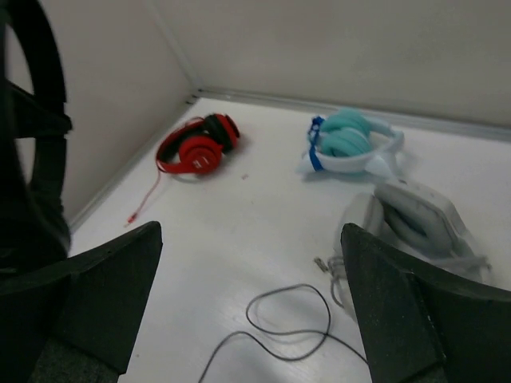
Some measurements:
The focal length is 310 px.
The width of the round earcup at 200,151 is 8 cm.
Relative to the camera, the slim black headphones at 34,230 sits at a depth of 15 cm.
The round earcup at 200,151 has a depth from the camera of 63 cm.
